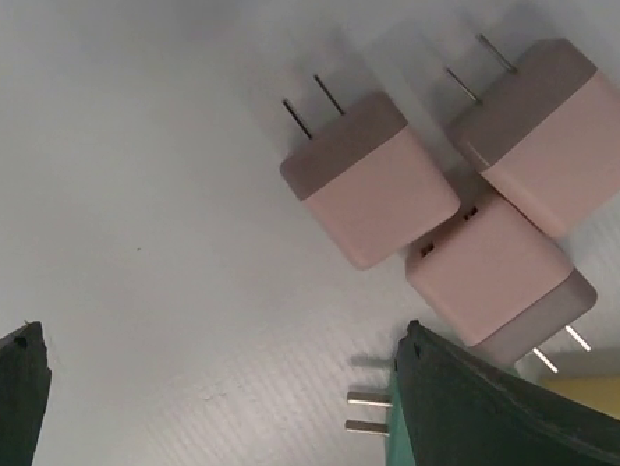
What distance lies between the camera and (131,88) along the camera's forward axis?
0.218 metres

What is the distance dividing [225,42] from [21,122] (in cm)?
8.8

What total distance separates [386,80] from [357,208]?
0.151ft

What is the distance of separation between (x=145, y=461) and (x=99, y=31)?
0.185 m

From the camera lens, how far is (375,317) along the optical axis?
0.764ft

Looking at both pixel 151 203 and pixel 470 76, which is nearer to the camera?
pixel 470 76

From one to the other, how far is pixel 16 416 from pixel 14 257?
0.146 meters

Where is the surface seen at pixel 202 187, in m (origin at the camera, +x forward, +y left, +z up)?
(0.226, 0.041, 0.017)

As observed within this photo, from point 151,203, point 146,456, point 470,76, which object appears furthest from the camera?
point 146,456

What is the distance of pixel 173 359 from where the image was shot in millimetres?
247

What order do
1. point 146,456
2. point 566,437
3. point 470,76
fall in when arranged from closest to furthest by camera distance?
point 566,437
point 470,76
point 146,456

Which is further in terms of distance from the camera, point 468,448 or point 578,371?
point 578,371

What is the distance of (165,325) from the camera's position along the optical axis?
243mm

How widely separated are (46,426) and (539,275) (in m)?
0.220

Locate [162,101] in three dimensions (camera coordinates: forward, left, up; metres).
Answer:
(0.218, 0.055, 0.048)

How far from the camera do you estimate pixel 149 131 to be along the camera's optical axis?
0.222 metres

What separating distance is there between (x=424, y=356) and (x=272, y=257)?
10.8 centimetres

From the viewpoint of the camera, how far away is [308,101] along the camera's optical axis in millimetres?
213

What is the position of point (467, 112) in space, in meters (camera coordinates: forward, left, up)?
(0.200, -0.048, 0.038)

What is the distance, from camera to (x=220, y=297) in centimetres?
23.7

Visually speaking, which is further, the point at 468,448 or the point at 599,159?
the point at 599,159

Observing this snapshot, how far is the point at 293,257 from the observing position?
230mm

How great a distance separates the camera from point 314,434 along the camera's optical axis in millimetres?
250
